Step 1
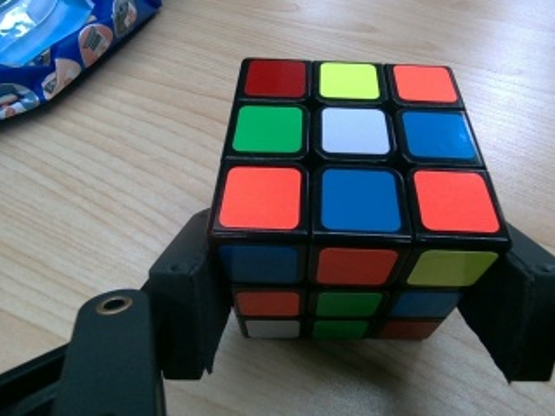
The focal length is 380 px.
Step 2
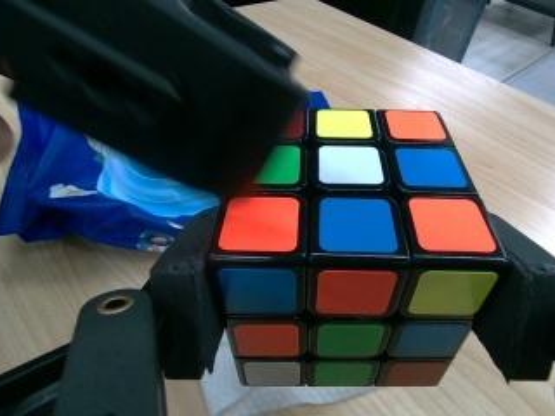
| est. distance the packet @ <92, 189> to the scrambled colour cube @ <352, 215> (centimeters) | 19.4 |
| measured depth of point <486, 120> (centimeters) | 36.2 |
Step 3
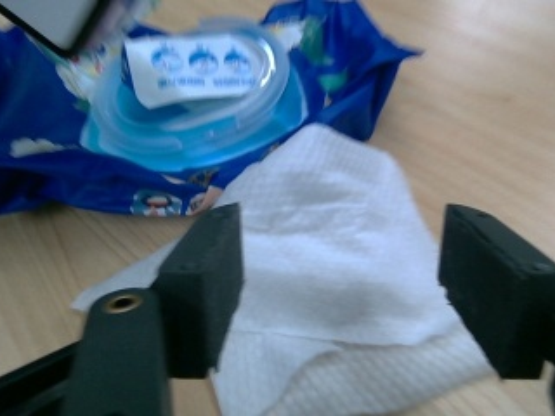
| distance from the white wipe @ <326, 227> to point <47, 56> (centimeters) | 15.5 |
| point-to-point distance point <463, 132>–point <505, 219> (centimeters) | 5.9 |
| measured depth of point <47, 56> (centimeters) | 18.7 |
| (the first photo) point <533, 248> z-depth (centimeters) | 6.7 |
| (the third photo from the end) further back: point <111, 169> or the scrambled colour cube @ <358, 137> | point <111, 169> |
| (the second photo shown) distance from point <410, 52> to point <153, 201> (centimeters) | 39.2 |
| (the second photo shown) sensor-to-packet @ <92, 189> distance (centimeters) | 22.2 |
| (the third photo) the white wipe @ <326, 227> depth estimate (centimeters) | 15.5 |
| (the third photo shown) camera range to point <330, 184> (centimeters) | 15.3 |
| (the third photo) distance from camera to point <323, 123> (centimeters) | 16.3 |
